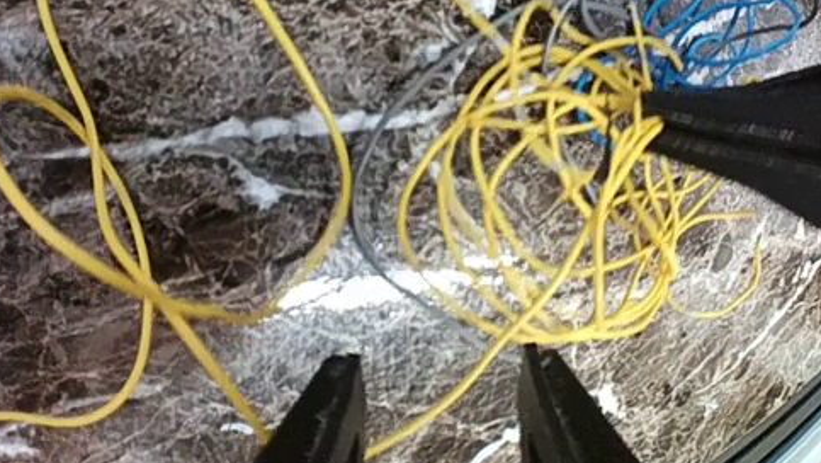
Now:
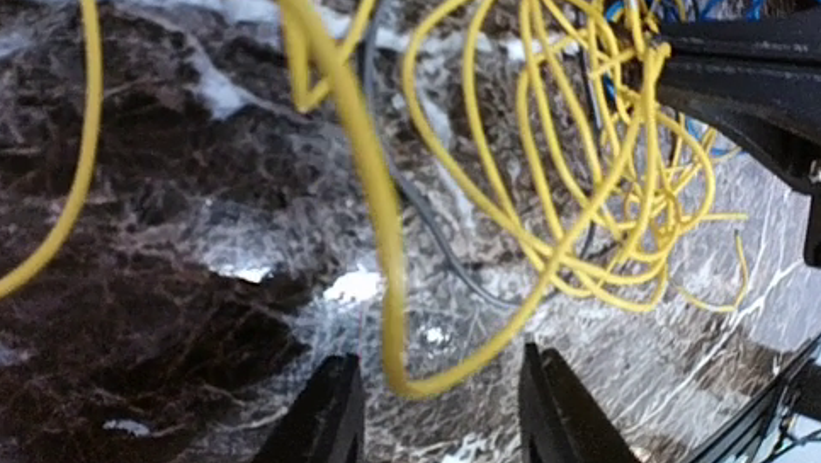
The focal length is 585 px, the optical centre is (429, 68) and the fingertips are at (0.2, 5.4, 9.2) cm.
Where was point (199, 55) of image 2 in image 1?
[240, 169]
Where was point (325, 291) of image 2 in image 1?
[372, 314]
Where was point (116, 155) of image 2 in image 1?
[197, 247]
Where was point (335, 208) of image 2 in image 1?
[367, 252]
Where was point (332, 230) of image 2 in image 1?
[367, 268]
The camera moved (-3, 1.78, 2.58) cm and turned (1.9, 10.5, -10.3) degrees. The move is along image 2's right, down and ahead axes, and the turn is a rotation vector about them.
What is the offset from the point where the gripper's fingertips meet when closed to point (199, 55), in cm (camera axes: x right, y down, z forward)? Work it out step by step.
Same point in image 1: (240, 169)
Lens distortion: small
Without the rotation = (240, 169) rotated by (-1.9, -10.5, 10.3) degrees = (93, 150)
Shift in x = 93 - 199 = -106 px
Pixels from centre = 93 - 429 = -336 px
Depth = (focal length × move right - pixels from centre × move ahead) / shift = (585 × (-3) - (-336) × 2.58) / (-106) = (-1755 - (-866.88)) / (-106) = -888.12 / (-106) = 8.4 cm
Right of the camera ≈ -3.5 cm
Down from the camera ≈ -0.2 cm
From the fingertips = (right, down, depth) - fingertips = (-3.5, -0.2, 8.4) - (0.2, 5.4, 9.2) = (-3.7, -5.6, -0.8) cm
Between the fingers? no
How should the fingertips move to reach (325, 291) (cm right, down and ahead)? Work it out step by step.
Same point in image 1: (372, 314)
Lens distortion: significant, but it mostly cancels in the depth
Without the rotation = (372, 314) rotated by (-1.9, -10.5, 10.3) degrees = (211, 323)
Shift in x = 211 - 325 = -114 px
Pixels from centre = 211 - 429 = -218 px
Depth = (focal length × move right - pixels from centre × move ahead) / shift = (585 × (-3) - (-218) × 2.58) / (-114) = (-1755 - (-562.44)) / (-114) = -1192.56 / (-114) = 10.5 cm
Right of the camera ≈ -2.0 cm
Down from the camera ≈ 4.3 cm
From the fingertips = (right, down, depth) - fingertips = (-2.0, 4.3, 10.5) - (0.2, 5.4, 9.2) = (-2.2, -1.1, 1.3) cm
Between the fingers? no
